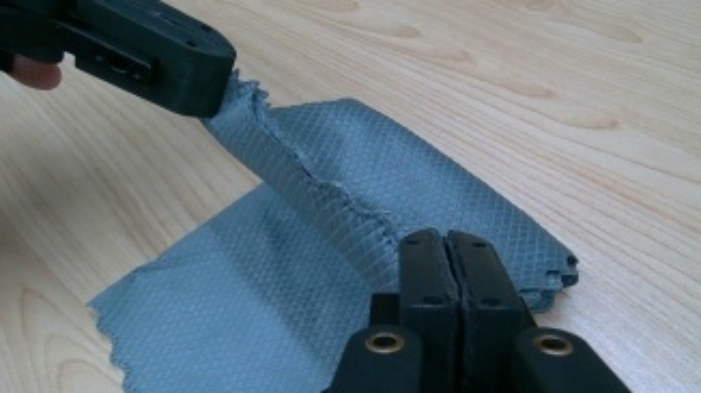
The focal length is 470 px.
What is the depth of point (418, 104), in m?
0.22
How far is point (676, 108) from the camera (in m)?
0.20
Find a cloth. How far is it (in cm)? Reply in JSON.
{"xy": [229, 321], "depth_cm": 17.5}
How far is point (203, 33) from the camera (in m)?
0.14
